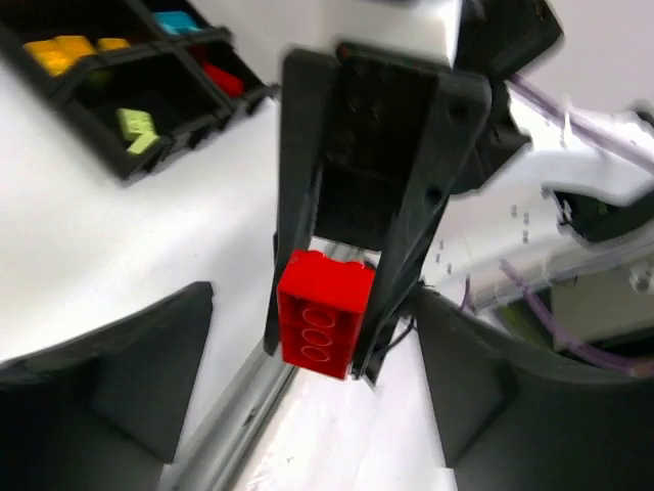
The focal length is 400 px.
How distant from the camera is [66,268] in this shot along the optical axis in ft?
1.364

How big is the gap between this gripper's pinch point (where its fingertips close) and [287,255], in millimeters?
23

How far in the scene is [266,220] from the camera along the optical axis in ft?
2.072

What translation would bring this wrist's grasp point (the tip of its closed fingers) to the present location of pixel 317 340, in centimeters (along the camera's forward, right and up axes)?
(0.9, 0.2, -1.9)

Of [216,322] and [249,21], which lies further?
[249,21]

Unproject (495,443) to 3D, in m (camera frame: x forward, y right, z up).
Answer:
(0.083, 0.035, -0.040)

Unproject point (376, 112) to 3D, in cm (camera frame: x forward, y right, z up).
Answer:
(16.9, 2.1, 5.8)

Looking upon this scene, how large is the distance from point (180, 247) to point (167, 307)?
422 mm

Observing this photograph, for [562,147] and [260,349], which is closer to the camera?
[562,147]

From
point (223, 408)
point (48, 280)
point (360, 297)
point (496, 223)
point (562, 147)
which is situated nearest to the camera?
point (360, 297)

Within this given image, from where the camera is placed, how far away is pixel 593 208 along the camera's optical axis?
0.416 metres

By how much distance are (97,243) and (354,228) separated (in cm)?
35.7

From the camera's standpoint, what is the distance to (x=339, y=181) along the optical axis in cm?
19.7

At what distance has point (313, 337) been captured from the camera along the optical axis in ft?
0.519

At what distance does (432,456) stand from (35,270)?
23.73 inches

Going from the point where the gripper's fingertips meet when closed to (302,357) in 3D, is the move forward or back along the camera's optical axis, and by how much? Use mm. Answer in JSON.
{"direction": "forward", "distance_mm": 22}

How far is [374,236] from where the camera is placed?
215 millimetres

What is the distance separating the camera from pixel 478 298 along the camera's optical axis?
88.3cm

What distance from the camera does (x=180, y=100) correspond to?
592 mm

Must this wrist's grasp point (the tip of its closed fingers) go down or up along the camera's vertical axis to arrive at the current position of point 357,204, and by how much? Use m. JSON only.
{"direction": "up", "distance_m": 0.039}

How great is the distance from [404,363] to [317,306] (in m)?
0.592

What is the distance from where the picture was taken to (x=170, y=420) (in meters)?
0.118

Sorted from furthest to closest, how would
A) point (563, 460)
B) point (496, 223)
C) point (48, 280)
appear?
point (496, 223) > point (48, 280) > point (563, 460)

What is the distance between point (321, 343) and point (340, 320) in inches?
0.66

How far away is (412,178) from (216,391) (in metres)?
0.391

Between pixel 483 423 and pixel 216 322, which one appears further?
pixel 216 322

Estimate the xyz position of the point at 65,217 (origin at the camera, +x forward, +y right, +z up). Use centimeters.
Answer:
(43.8, -28.8, 3.5)
